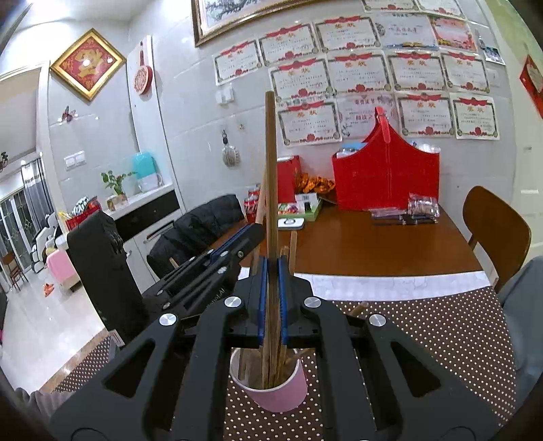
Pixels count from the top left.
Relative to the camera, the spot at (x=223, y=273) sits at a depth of 13.6 centimetres.
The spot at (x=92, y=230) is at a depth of 8.1 centimetres.
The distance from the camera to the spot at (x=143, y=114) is 122.5 centimetres.
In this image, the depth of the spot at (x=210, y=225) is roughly 81.6 centimetres.
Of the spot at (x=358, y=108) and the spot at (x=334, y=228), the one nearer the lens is the spot at (x=334, y=228).
